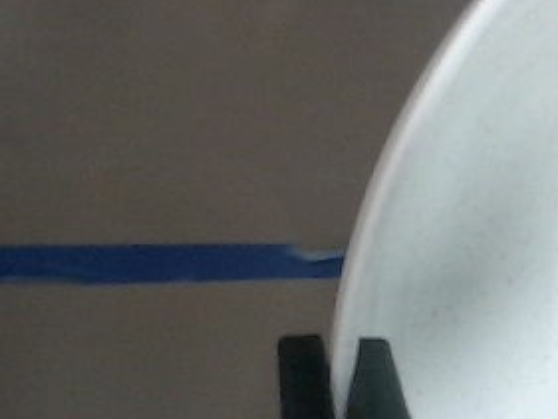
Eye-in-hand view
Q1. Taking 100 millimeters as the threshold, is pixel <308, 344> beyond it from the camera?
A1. Yes

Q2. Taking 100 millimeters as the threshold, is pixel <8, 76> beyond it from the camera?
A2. Yes

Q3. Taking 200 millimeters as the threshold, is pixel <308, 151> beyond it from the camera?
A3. Yes

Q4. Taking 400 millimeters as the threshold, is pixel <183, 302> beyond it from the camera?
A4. No

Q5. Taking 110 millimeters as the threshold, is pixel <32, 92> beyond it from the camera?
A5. Yes

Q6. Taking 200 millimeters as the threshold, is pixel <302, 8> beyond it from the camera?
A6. Yes

